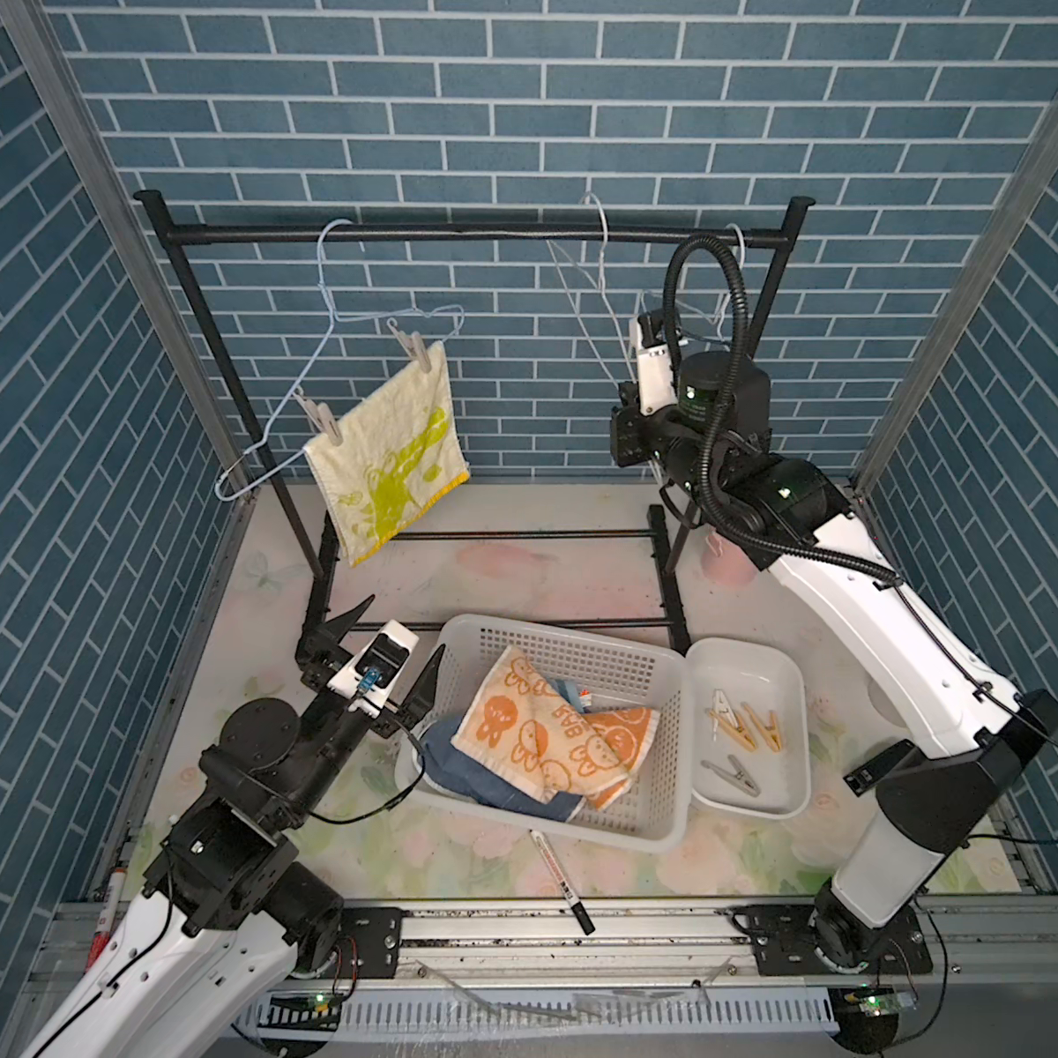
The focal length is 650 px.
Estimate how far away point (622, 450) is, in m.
0.636
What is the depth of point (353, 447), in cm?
77.0
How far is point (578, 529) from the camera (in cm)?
117.8
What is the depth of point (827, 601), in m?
0.496
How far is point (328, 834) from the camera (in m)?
0.832
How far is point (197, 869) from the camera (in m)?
0.488
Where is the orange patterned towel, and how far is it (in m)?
(524, 733), 0.824 m
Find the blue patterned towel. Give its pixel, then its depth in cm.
(453, 768), 81.8 cm
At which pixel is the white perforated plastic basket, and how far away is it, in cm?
(624, 671), 91.9 cm
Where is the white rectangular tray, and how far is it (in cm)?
(749, 752), 90.0 cm
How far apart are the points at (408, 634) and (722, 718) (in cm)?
55.5
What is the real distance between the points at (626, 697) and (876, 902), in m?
0.394
